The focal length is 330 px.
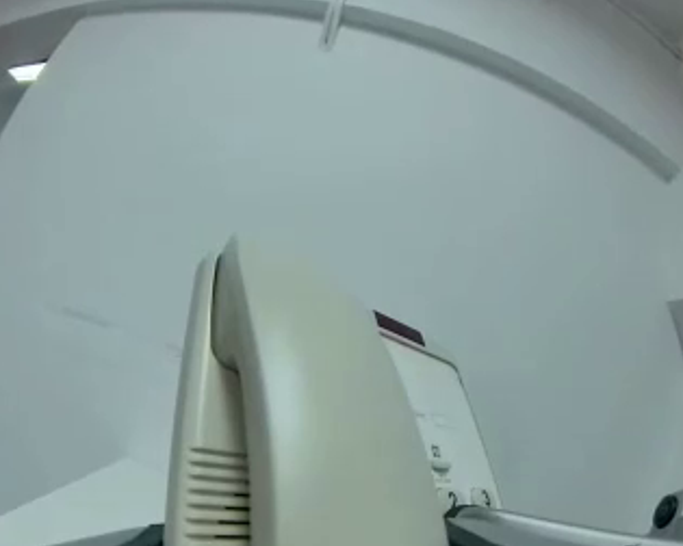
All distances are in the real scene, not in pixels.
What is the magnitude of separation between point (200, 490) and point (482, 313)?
78.4 cm

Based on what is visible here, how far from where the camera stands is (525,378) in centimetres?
71.3

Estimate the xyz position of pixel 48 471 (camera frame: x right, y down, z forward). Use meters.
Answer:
(-0.730, 0.449, 0.516)

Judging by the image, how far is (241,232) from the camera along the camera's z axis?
744mm

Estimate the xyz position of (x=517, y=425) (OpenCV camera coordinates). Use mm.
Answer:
(425, 333, 677)

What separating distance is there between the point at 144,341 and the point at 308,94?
0.761m

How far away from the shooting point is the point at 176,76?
2.898 feet

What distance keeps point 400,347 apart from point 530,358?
750mm

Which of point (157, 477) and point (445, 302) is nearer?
point (157, 477)

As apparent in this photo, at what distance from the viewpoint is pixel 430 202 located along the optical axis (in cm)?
81.5

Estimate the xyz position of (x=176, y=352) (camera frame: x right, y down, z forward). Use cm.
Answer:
(-36.2, 16.1, 64.8)

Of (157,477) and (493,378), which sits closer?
(157,477)

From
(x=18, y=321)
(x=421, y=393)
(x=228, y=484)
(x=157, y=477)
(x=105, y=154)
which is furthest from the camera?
(x=105, y=154)

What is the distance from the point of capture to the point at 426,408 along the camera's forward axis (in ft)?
0.393

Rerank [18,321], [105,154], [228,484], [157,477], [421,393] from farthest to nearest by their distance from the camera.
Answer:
[105,154] > [18,321] > [157,477] > [421,393] > [228,484]

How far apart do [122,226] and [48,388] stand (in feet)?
1.486

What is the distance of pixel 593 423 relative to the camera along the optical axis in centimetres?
69.9

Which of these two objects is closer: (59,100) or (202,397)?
(202,397)

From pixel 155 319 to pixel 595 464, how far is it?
1169 mm

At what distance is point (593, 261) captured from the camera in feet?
2.732

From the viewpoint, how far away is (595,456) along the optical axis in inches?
26.51

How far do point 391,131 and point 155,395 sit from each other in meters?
0.866

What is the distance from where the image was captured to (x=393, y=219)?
79.0 centimetres
